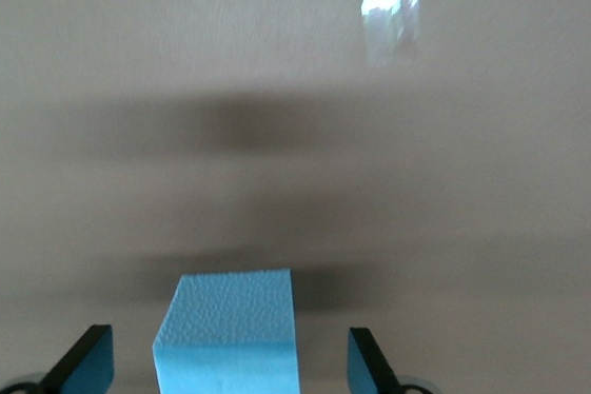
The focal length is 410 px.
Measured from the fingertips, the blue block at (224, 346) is 1.5 centimeters away.
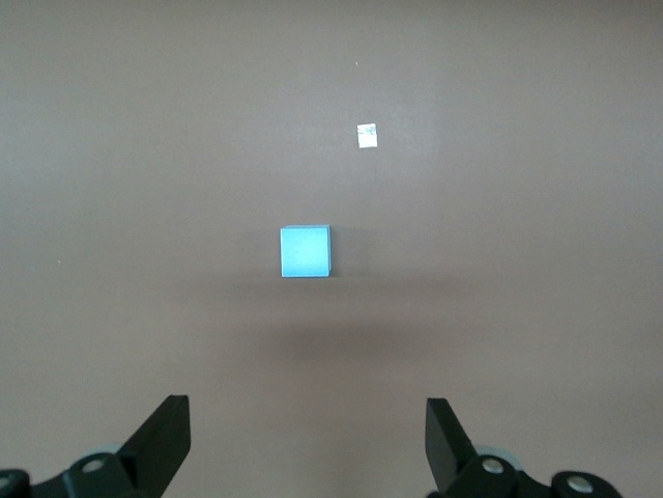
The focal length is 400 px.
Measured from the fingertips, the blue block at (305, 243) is 33.9 centimeters away.
